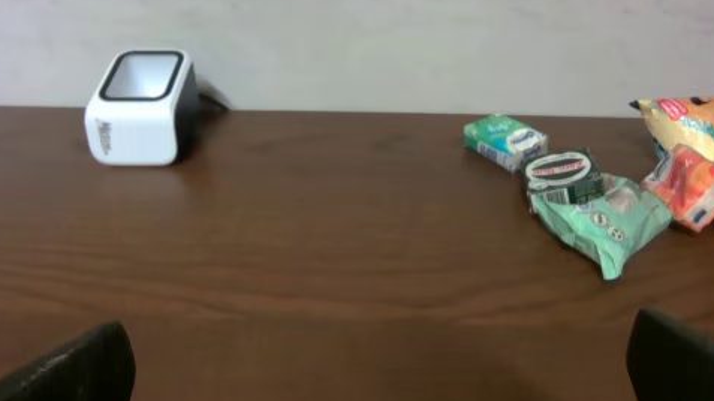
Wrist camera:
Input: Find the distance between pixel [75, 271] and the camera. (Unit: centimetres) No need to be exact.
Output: 37 centimetres
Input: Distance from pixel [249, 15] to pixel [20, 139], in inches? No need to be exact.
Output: 12 inches
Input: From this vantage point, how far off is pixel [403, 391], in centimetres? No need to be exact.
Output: 29 centimetres
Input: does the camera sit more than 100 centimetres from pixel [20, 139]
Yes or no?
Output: No
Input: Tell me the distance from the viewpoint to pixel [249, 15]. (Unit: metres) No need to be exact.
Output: 0.55 metres
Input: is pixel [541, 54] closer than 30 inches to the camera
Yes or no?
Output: Yes
